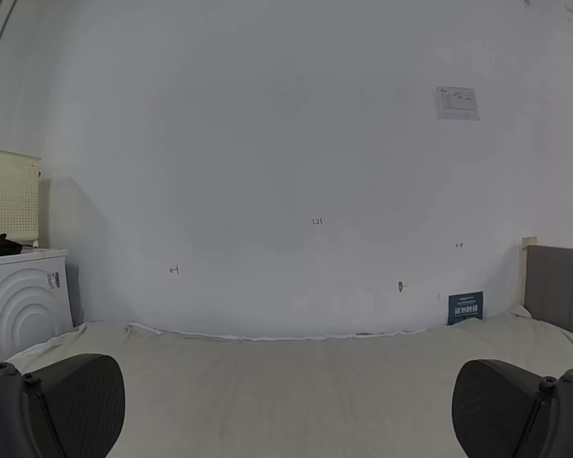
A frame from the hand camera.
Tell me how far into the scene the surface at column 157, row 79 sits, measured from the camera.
126.4 centimetres
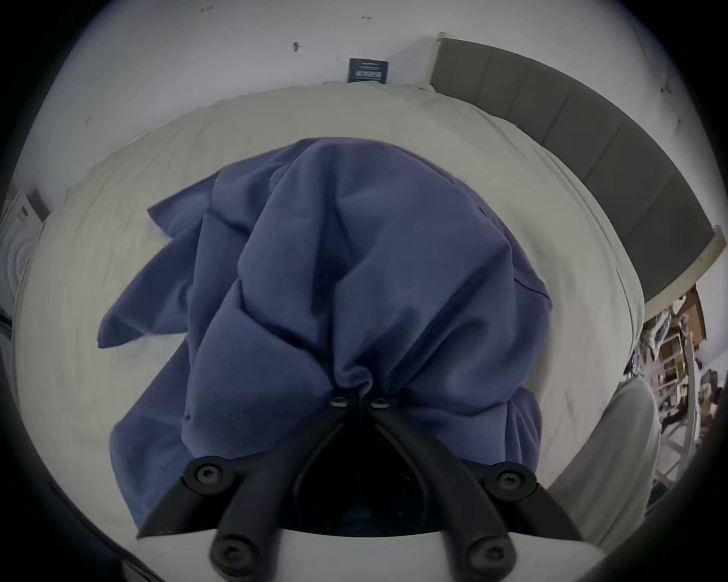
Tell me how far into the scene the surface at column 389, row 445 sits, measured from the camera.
6.3 centimetres
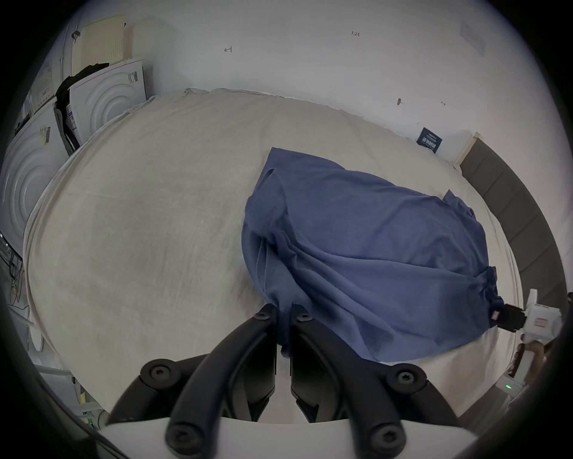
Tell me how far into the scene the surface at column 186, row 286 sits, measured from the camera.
14.5 centimetres
